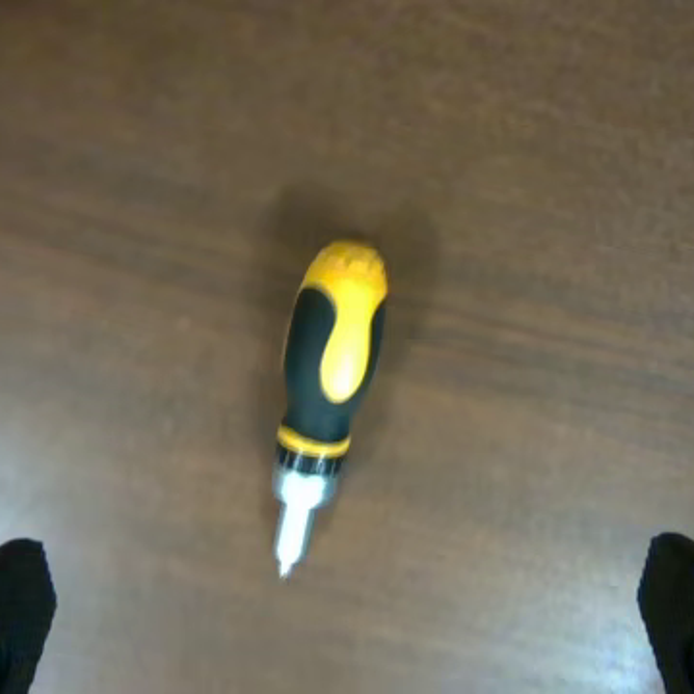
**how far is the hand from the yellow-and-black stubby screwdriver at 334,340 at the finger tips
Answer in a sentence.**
From the end effector fingertips to the yellow-and-black stubby screwdriver at 334,340 it is 10.0 centimeters.

